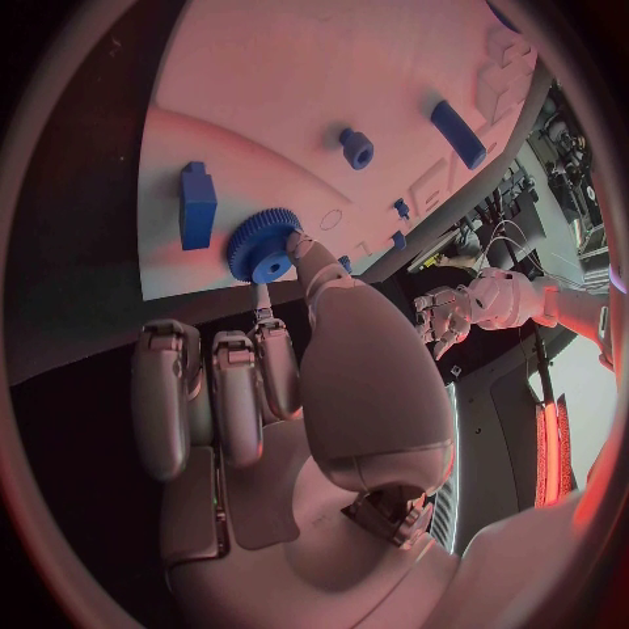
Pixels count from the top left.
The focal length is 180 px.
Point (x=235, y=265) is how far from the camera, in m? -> Roughly 0.116 m from the viewpoint.
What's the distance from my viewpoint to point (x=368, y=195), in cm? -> Point (x=368, y=195) sits about 14.4 cm away.
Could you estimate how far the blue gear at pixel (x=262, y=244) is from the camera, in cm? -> It's about 11.3 cm away.
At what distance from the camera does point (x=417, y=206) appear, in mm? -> Roughly 196 mm from the viewpoint.
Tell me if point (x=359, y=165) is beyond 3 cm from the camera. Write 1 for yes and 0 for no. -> 1
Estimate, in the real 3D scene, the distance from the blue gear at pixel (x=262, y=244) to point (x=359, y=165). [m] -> I get 0.072 m.
